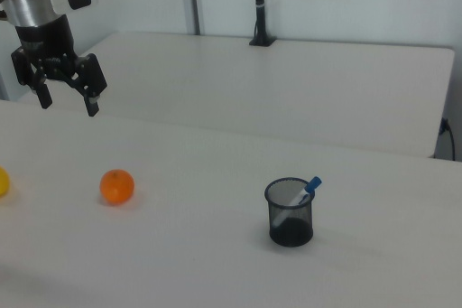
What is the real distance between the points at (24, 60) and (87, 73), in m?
0.12
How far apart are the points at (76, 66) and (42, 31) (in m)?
0.08
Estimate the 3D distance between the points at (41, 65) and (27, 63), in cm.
4.3
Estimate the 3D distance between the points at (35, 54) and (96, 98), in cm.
11.6
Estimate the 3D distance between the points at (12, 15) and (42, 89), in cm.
16.5
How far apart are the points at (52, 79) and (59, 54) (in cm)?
6.6
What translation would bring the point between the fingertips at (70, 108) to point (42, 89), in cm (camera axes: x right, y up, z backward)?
-4.5, 3.1, 0.4
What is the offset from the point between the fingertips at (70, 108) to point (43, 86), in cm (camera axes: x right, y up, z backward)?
-4.4, 3.7, 0.2
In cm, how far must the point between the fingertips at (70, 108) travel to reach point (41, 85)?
6.0
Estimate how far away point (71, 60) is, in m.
0.82
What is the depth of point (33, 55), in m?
0.80
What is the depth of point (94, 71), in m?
0.82
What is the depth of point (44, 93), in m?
0.90
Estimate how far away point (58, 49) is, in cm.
79.4
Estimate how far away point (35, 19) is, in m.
0.75
